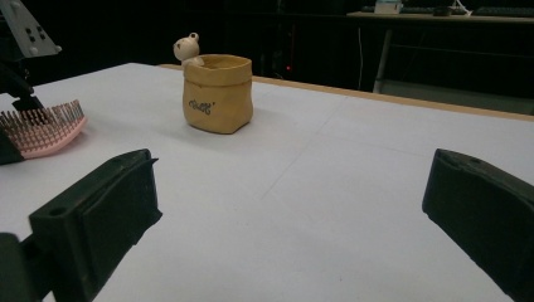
(1) Which way should the hairbrush slide to get closer to the centre of the photo, right or left? Return JSON.
Solution: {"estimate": "right"}
(2) If the hairbrush were pushed sideways toward the image's middle, would it go left or right? Return JSON.
Solution: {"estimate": "right"}
